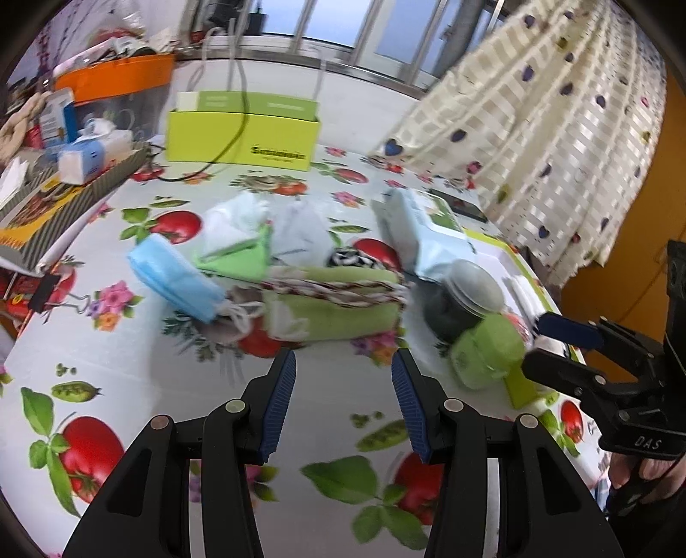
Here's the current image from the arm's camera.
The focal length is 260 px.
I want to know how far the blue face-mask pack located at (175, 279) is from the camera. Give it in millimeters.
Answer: Roughly 166 mm
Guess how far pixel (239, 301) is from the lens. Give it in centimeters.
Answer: Roughly 21.5 cm
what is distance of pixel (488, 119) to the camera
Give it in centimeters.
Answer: Roughly 46.4 cm
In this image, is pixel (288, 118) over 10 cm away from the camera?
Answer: Yes
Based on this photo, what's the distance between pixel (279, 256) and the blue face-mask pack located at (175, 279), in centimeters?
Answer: Roughly 9.1 cm
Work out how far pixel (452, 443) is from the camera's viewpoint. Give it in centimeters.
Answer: Roughly 6.1 cm
